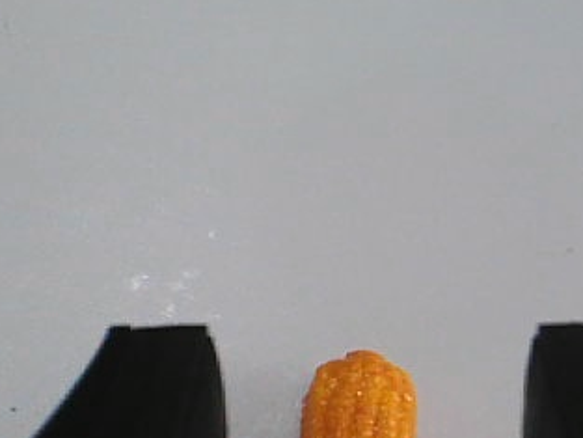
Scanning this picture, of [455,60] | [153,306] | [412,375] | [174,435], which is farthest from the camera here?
[455,60]

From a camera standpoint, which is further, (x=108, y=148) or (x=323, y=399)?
(x=108, y=148)

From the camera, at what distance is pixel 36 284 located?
46.7cm

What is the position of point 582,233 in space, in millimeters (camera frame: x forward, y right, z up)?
(459, 147, -8)

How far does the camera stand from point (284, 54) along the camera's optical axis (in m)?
0.560

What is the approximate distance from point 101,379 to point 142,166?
1.358 ft

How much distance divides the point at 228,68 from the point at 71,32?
0.109 meters

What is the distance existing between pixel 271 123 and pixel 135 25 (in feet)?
0.422

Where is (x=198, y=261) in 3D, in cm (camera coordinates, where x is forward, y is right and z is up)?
(46.7, -4.6, -2.1)

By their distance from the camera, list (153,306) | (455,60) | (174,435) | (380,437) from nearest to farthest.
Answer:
(174,435)
(380,437)
(153,306)
(455,60)

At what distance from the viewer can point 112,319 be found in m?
0.450

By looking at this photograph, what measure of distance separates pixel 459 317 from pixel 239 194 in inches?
5.35

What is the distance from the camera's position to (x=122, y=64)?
565 mm

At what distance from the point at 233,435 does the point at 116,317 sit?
86 millimetres

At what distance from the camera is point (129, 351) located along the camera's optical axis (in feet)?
0.359

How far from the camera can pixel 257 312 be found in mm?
446

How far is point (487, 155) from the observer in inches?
19.58

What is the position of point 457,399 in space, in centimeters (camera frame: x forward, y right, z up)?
(41.0, 7.3, -8.0)

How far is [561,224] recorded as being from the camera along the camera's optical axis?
0.465 metres

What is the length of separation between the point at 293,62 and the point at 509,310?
0.691 ft

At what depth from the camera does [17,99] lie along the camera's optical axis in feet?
1.808

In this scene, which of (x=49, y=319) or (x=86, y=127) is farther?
(x=86, y=127)

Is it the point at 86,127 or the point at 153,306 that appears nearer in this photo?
the point at 153,306
